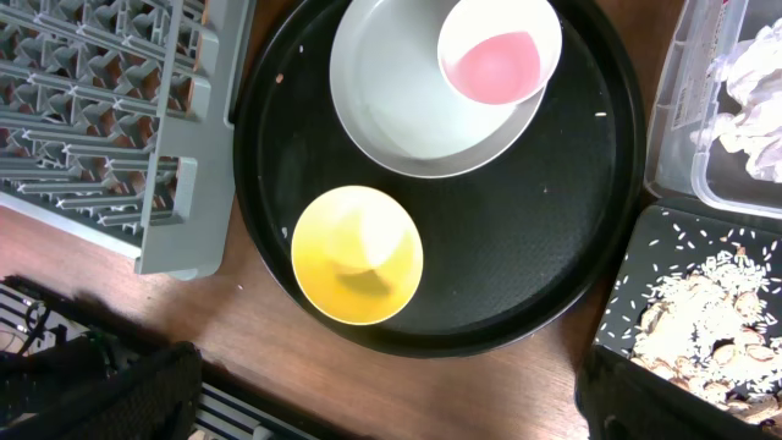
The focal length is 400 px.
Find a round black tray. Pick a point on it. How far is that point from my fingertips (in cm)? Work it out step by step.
Where the fingertips would meet: pixel (386, 364), depth ≈ 9.5 cm
Round black tray: pixel (522, 221), depth ≈ 34.7 cm
Forward = object depth - fingertip depth = 34.7 - 9.5 = 25.2 cm
Right of the fingertips ≈ 11.8 cm
Down from the fingertips ≈ -3.2 cm
Straight-line distance = sqrt(forward^2 + right^2 + down^2) = sqrt(25.2^2 + 11.8^2 + (-3.2)^2) = 28.0 cm
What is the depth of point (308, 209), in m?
0.347
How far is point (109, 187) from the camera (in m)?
0.461
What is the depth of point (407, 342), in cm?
38.0
